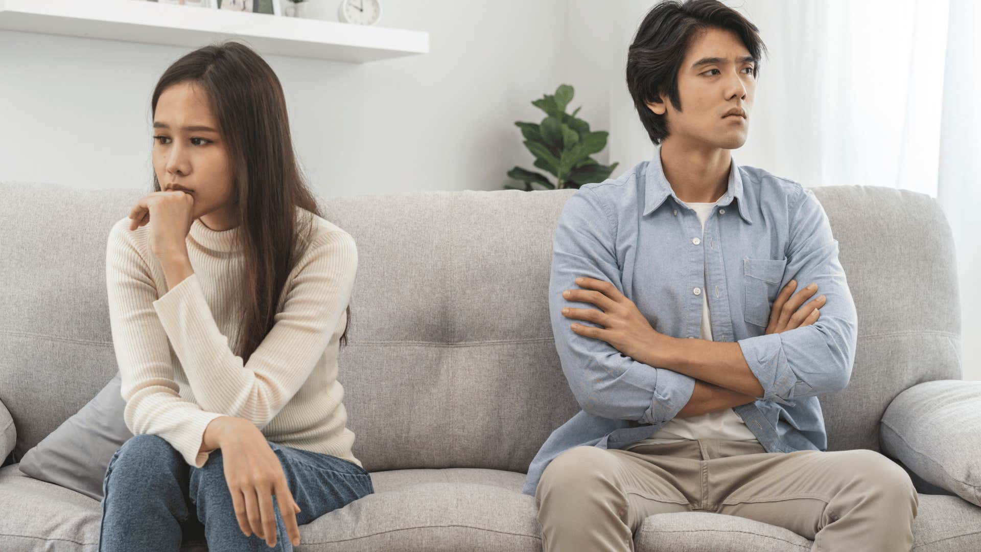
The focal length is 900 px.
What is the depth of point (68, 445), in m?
1.678
